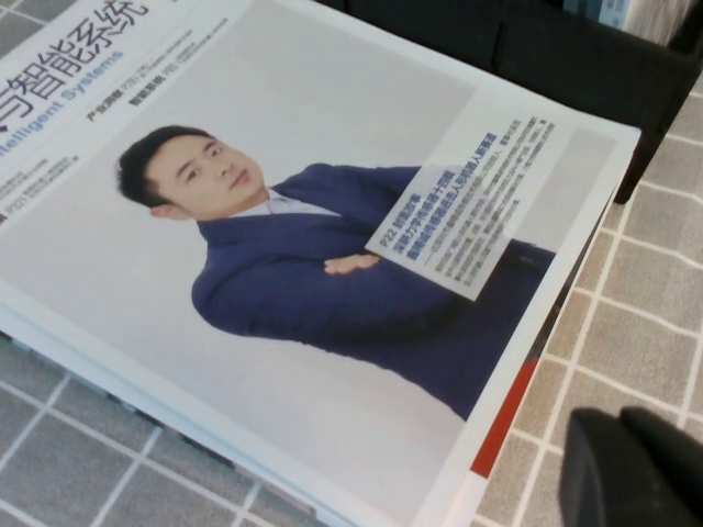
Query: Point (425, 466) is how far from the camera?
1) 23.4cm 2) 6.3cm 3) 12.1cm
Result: 1) 23.4cm
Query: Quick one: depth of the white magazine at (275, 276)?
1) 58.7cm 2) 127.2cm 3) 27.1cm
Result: 3) 27.1cm
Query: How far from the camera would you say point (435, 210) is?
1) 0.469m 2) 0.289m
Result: 2) 0.289m
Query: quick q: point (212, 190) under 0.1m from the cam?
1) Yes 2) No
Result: 2) No
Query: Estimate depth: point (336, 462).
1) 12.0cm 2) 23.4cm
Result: 2) 23.4cm
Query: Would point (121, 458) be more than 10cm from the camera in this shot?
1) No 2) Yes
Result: 2) Yes
